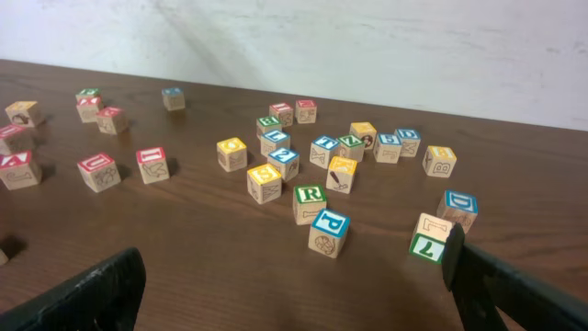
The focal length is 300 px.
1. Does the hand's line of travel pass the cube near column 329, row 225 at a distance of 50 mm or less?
No
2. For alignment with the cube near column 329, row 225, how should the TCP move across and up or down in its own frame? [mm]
35 right, 97 down
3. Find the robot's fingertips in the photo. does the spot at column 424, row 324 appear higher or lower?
Lower
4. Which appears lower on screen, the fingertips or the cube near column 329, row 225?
The fingertips
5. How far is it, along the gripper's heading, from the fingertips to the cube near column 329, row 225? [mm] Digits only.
158
